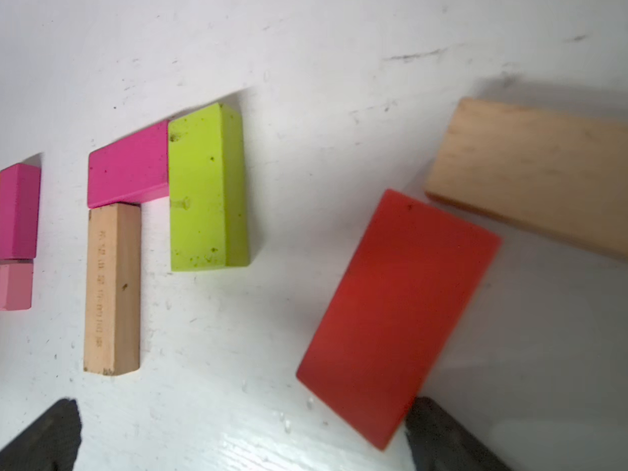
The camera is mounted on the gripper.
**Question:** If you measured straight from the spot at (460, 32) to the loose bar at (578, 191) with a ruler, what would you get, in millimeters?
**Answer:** ~55 millimeters

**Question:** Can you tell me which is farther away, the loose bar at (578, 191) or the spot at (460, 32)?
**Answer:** the spot at (460, 32)

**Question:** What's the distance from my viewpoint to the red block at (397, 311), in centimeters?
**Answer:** ~9.8 centimeters

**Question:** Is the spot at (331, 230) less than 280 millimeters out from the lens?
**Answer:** yes

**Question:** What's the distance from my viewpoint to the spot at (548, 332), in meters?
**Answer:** ~0.099 meters

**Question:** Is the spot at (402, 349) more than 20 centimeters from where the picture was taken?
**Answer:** no

